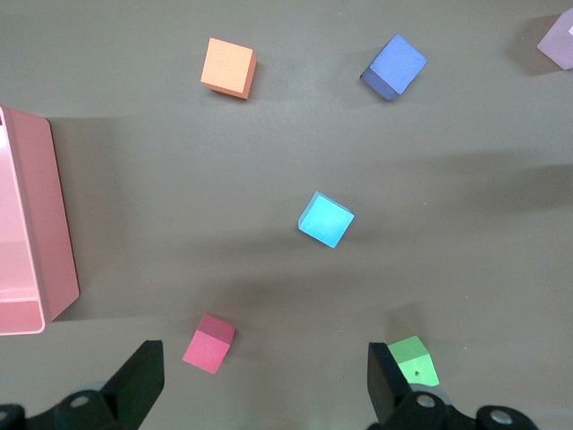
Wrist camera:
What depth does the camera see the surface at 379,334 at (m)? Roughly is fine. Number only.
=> 0.62
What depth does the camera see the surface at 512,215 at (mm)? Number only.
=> 580
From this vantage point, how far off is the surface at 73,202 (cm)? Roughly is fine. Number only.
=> 57
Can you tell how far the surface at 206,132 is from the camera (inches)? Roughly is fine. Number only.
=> 22
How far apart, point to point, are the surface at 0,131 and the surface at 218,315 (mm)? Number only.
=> 455
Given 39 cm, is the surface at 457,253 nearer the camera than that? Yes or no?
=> No
